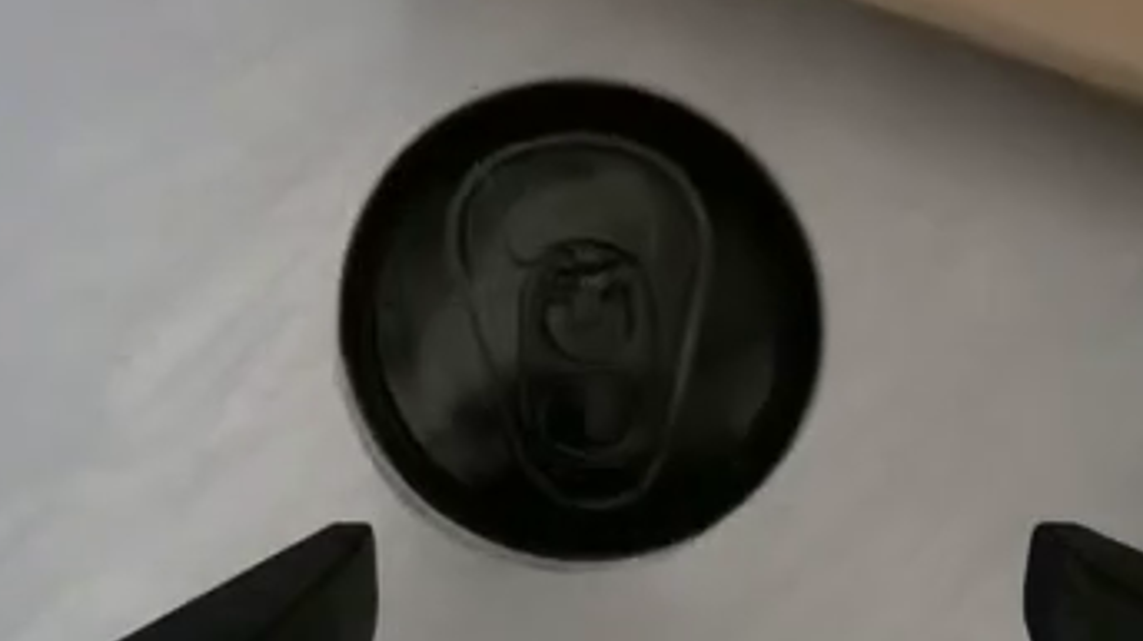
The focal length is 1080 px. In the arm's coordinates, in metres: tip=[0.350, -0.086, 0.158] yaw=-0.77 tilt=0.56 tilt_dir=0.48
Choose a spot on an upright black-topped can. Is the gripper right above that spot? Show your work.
Upright black-topped can: pixel (583, 317)
Spot straight below the gripper: (684, 566)
Error right in the picture ~ -0.012 m
Error up in the picture ~ 0.026 m
Picture right, in the arm's axes = (cos(yaw), sin(yaw)) = (cos(-0.77), sin(-0.77)) = (0.718, -0.696)
Picture up, in the arm's axes = (-sin(yaw), cos(yaw)) = (0.696, 0.718)
Move = error right * picture right + error up * picture up = -0.012 * (0.718, -0.696) + 0.026 * (0.696, 0.718) = (0.009, 0.027) m
New position = tip + move = (0.350, -0.086) + (0.009, 0.027) = (0.359, -0.059) m
Length of the move = sqrt(0.009**2 + 0.027**2) = 0.028 m
Lined up (within 0.02 m)? 0.028 >= 0.02, so no
